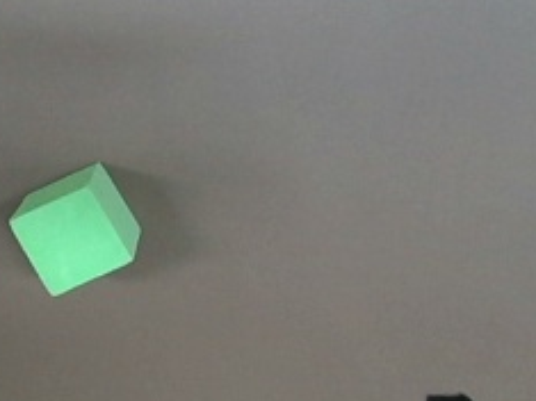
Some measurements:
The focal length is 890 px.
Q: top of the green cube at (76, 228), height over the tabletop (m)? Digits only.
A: 0.066
